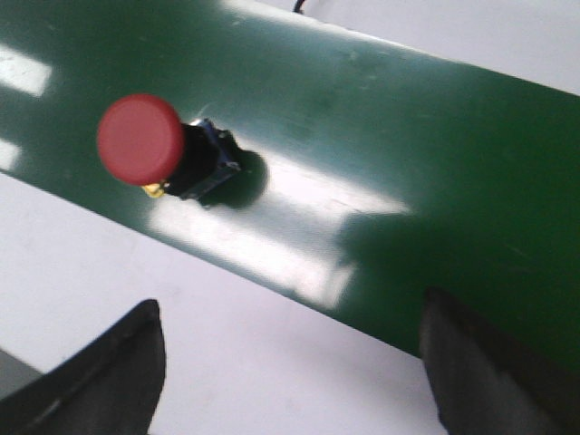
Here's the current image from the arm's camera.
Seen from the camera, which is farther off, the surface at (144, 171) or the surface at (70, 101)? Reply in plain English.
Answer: Of the surface at (144, 171) and the surface at (70, 101), the more distant from the viewpoint is the surface at (70, 101).
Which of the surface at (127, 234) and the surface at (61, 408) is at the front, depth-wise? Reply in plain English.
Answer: In the comparison between the surface at (127, 234) and the surface at (61, 408), the closer to the camera is the surface at (61, 408).
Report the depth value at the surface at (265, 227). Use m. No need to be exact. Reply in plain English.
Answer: Measured from the camera, the surface at (265, 227) is 0.25 m away.
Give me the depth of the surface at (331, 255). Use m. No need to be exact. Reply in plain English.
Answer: The z-distance from the camera to the surface at (331, 255) is 0.24 m.
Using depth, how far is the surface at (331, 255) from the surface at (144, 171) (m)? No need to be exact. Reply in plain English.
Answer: Going straight from the surface at (331, 255) to the surface at (144, 171) covers 0.12 m.
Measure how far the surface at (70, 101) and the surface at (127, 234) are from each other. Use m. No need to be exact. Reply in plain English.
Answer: The real-world distance between the surface at (70, 101) and the surface at (127, 234) is approximately 0.11 m.
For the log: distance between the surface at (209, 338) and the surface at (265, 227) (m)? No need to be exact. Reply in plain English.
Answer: The vector from the surface at (209, 338) to the surface at (265, 227) has a length of 0.12 m.
